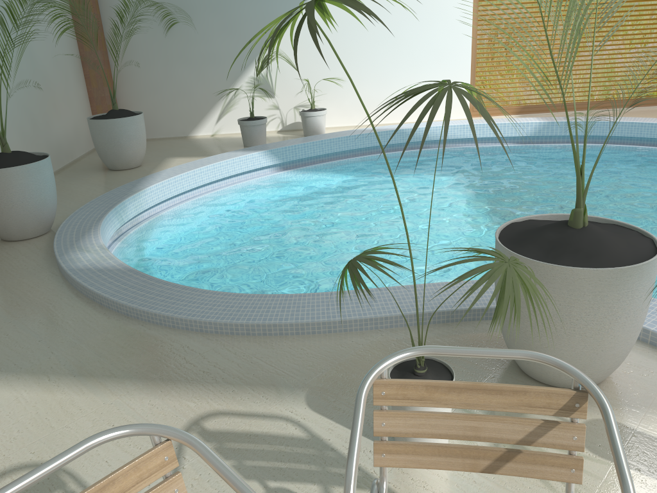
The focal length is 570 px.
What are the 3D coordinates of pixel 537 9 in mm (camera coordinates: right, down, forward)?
(5470, -6210, 14904)

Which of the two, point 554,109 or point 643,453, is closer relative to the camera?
point 643,453

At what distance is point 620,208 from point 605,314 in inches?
146

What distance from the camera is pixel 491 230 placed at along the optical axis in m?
5.12

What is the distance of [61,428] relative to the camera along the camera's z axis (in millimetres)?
2469

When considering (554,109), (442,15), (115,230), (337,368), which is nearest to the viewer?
(337,368)

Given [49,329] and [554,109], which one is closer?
[49,329]

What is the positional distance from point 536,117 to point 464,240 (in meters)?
4.30

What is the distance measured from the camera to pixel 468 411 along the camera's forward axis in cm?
242

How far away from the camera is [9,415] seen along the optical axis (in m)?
2.57

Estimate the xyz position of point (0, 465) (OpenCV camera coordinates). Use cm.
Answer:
(-131, 87, 228)

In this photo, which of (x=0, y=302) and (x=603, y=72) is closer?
(x=0, y=302)

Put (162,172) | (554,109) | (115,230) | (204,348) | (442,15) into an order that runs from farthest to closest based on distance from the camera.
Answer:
1. (554,109)
2. (442,15)
3. (162,172)
4. (115,230)
5. (204,348)

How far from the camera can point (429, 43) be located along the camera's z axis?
27.9 ft

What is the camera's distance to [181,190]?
6.38 metres

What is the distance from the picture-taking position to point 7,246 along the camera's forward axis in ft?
15.4

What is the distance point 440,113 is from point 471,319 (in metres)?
6.37

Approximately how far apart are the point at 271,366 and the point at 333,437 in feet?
2.01

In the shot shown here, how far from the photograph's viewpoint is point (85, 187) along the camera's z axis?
634cm

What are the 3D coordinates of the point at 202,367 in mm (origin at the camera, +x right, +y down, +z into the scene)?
(-631, 606, 2849)

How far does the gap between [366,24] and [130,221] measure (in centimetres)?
473

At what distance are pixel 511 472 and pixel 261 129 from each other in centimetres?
687

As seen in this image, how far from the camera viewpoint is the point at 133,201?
222 inches
